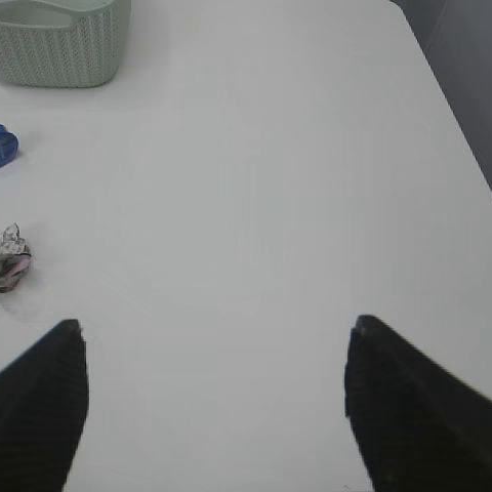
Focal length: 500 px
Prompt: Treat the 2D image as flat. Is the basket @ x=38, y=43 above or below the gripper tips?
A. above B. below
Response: A.

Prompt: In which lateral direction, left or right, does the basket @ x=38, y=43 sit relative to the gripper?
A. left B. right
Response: A.

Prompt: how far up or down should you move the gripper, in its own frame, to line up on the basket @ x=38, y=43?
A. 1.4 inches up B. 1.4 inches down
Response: A.

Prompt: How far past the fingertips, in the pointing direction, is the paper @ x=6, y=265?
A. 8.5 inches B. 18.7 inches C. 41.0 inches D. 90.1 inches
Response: A.

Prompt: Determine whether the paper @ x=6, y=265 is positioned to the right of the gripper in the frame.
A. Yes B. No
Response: B.

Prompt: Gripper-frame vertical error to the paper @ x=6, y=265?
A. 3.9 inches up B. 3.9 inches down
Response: B.

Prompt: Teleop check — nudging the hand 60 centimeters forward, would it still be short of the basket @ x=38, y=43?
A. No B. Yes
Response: A.

